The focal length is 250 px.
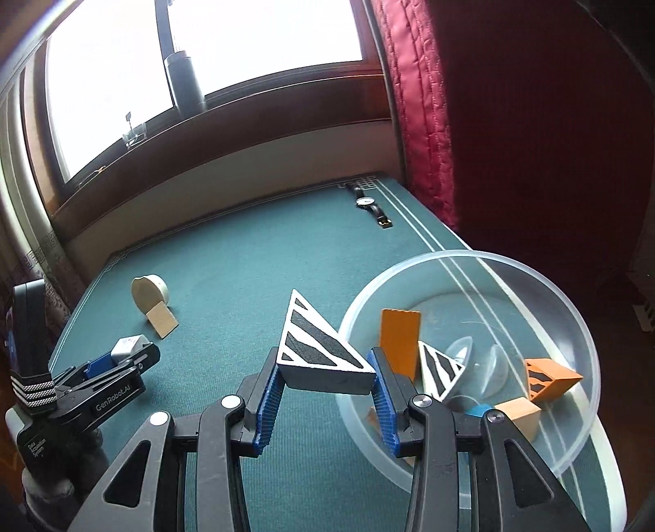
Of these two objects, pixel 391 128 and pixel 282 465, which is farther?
pixel 391 128

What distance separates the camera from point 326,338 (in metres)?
0.114

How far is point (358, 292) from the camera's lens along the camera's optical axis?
26.4 cm

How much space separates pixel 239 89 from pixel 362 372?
2.138ft

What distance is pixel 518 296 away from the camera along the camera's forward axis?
21.0 centimetres

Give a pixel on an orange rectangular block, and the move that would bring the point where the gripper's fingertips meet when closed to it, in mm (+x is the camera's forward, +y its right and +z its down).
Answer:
(399, 340), offset (46, 50, 2)

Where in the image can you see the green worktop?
[254, 262]

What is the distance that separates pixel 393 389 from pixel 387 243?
259 millimetres

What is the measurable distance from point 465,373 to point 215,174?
1.877ft

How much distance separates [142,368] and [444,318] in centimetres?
27.9

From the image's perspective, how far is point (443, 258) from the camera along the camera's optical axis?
234 mm

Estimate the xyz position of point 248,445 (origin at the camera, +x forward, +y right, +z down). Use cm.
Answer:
(6.1, -2.4, 4.6)

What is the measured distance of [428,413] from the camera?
0.069 metres

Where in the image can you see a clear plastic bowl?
(505, 314)

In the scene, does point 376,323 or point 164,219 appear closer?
point 376,323

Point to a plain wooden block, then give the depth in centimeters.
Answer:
(518, 414), 12.1 centimeters

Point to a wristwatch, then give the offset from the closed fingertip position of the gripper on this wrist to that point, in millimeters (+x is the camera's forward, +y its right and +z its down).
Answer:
(371, 206), offset (246, 64, -163)

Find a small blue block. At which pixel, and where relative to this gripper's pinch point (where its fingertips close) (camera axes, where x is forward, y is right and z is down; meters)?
(479, 410), offset (0.012, 0.106, 0.051)

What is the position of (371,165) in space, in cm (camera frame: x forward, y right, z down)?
(52.3, 9.7, -27.8)

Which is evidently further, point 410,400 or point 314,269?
point 314,269

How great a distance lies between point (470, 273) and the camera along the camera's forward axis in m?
0.242

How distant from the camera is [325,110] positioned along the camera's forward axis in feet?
1.423

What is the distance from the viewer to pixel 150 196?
0.471 meters
